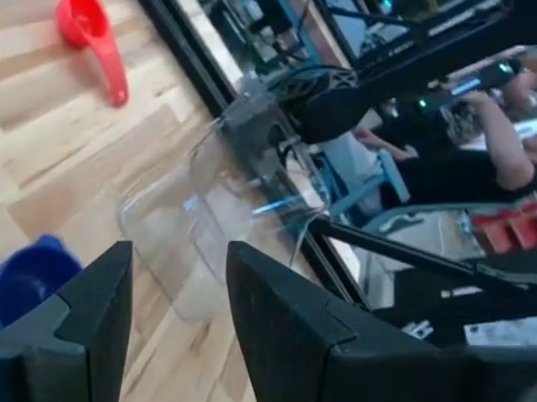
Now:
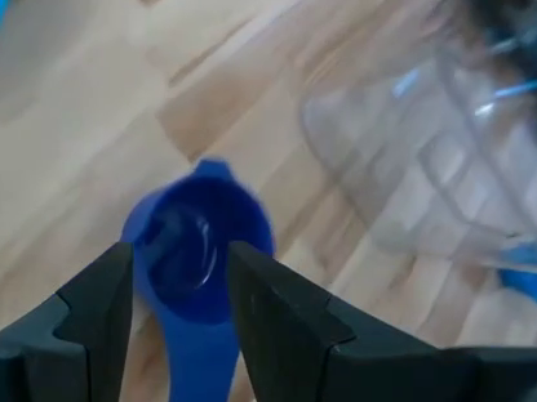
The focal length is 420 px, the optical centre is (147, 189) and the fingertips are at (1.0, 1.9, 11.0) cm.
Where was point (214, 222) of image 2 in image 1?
[50, 285]
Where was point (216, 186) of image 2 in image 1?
[53, 256]
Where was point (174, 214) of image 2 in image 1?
[19, 277]
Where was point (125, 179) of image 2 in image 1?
out of view
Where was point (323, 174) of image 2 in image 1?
[137, 260]
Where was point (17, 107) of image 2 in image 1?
out of view
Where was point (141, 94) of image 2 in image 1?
out of view
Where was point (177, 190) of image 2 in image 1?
[22, 256]
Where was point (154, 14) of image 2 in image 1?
[10, 138]
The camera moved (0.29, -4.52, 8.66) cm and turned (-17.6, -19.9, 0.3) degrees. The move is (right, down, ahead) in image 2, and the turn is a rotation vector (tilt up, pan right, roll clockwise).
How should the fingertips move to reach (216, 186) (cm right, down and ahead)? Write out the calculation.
In image 1: (53, 256)
Lens distortion: small
Without the rotation = (53, 256) rotated by (17.6, 19.9, -0.3) degrees = (202, 125)
Shift in y = 125 - 186 = -61 px
Pixels from centre = 125 - 189 = -64 px
Depth = (focal length * move down - pixels from centre * move ahead) / shift = (420 * (-4.52) - (-64) * 8.66) / (-61) = (-1898.4 - (-554.24)) / (-61) = -1344.16 / (-61) = 22.0 cm
Right of the camera = (x - centre x) * depth / focal length = (216 - 147) * 22.0 / 420 = 3.6 cm
Down from the camera = (y - centre y) * depth / focal length = (186 - 189) * 22.0 / 420 = -0.2 cm
From the fingertips = (right, down, depth) - fingertips = (3.6, -0.2, 22.0) - (1.0, 1.9, 11.0) = (2.6, -2.1, 11.0) cm
Between the fingers? no
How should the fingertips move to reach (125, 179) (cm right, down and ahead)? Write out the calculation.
In image 1: out of view, so can't triangulate
Depth: about 24.0 cm
Right of the camera = (x - centre x) * depth / focal length = (125 - 147) * 24.0 / 420 = -1.3 cm
Down from the camera = (y - centre y) * depth / focal length = (179 - 189) * 24.0 / 420 = -0.6 cm
From the fingertips = (right, down, depth) - fingertips = (-1.3, -0.6, 24.0) - (1.0, 1.9, 11.0) = (-2.3, -2.5, 13.0) cm
Between the fingers? no
